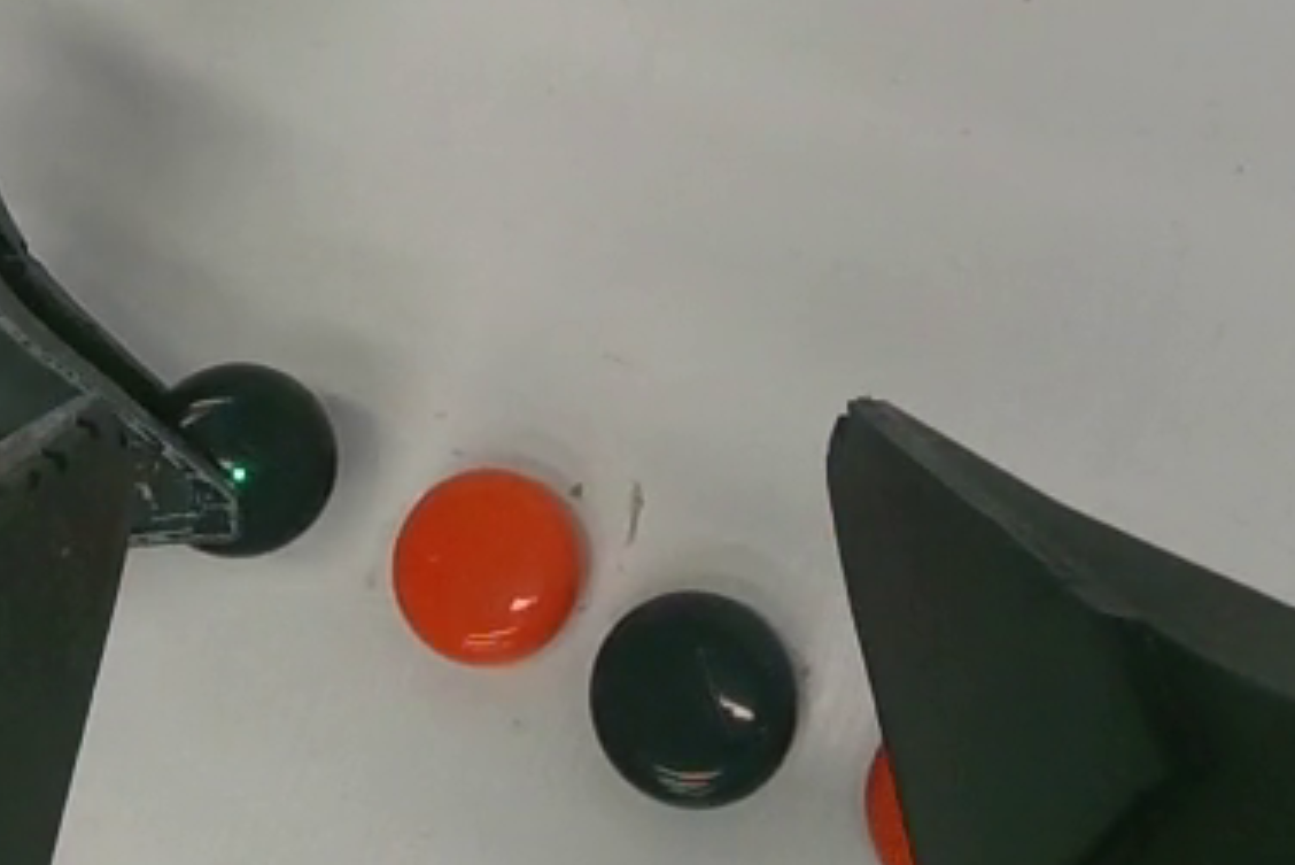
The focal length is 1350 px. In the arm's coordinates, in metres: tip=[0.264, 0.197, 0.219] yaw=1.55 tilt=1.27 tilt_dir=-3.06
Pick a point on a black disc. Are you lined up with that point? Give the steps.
Black disc: at (690, 690)
Spot straight below the gripper: (720, 619)
Gap right in the picture ~ -0.008 m
Gap up in the picture ~ -0.016 m
Picture right, in the arm's axes = (cos(yaw), sin(yaw)) = (cos(1.55), sin(1.55)) = (0.021, 1.000)
Picture up, in the arm's axes = (-sin(yaw), cos(yaw)) = (-1.000, 0.021)
Move = gap right * picture right + gap up * picture up = -0.008 * (0.021, 1.000) + (-0.016) * (-1.000, 0.021) = (0.016, -0.008) m
Target = tip + move = (0.264, 0.197) + (0.016, -0.008) = (0.280, 0.189) m
Length of the move = sqrt(0.016**2 + (-0.008)**2) = 0.018 m
Lined up (within 0.02 m)? 0.018 < 0.02, so yes
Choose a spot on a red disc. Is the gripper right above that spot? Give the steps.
Red disc: at (483, 570)
Spot straight below the gripper: (720, 619)
Gap right in the picture ~ -0.057 m
Gap up in the picture ~ 0.013 m
Picture right, in the arm's axes = (cos(yaw), sin(yaw)) = (cos(1.55), sin(1.55)) = (0.021, 1.000)
Picture up, in the arm's axes = (-sin(yaw), cos(yaw)) = (-1.000, 0.021)
Move = gap right * picture right + gap up * picture up = -0.057 * (0.021, 1.000) + 0.013 * (-1.000, 0.021) = (-0.014, -0.057) m
Target = tip + move = (0.264, 0.197) + (-0.014, -0.057) = (0.250, 0.140) m
Length of the move = sqrt((-0.014)**2 + (-0.057)**2) = 0.059 m
Lined up (within 0.02 m)? 0.059 >= 0.02, so no
